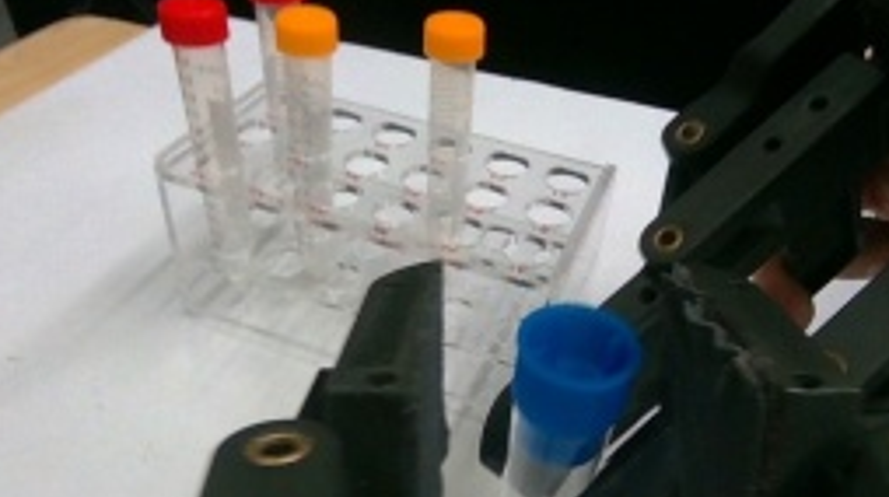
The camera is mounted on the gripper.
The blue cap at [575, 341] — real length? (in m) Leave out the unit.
0.024
